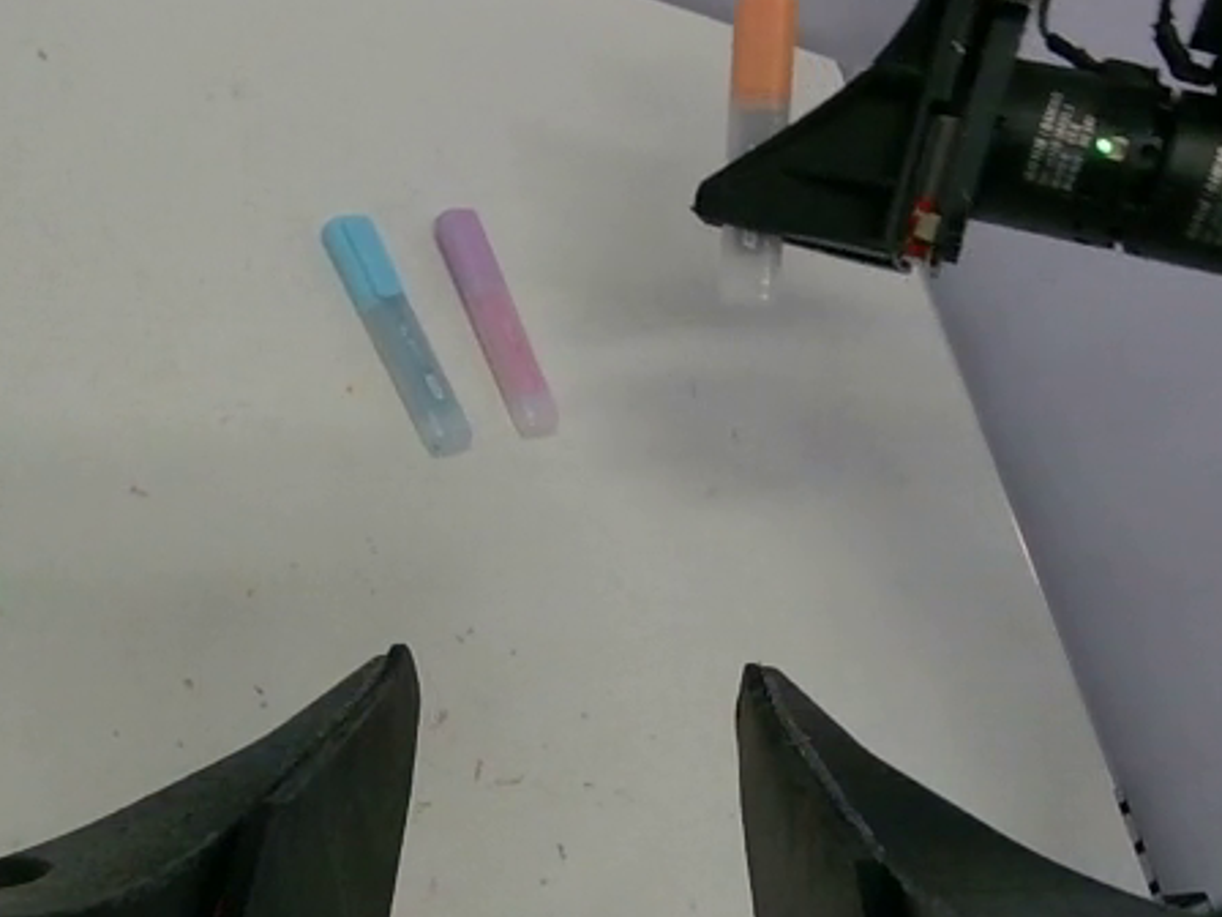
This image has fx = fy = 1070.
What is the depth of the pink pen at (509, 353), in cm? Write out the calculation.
Actual span ≈ 11.9 cm
Opposite edges: (450, 212), (545, 436)
Span in the image = √((545 − 450)² + (436 − 212)²) = 243 px
Depth = focal length × actual span / span in the image = 1070 × 11.9 / 243 = 52.4 cm
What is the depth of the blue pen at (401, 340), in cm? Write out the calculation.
Actual span ≈ 12.0 cm
Opposite edges: (339, 215), (457, 452)
Span in the image = √((457 − 339)² + (452 − 215)²) = 265 px
Depth = focal length × actual span / span in the image = 1070 × 12.0 / 265 = 48.5 cm
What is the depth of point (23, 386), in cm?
38.9
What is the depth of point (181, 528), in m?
0.41
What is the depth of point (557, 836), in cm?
46.5
